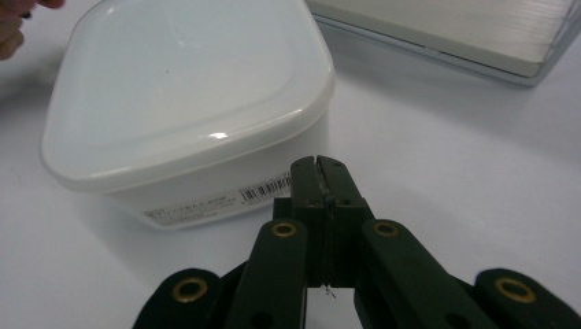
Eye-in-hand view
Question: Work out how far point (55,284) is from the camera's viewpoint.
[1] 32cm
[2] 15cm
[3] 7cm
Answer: [2] 15cm

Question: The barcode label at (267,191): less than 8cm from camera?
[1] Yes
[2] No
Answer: [2] No

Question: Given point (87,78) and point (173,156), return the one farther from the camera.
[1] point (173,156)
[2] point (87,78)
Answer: [2] point (87,78)

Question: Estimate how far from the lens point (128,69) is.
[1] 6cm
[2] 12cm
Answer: [2] 12cm

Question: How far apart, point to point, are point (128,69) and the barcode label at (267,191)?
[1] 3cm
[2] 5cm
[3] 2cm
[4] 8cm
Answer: [4] 8cm

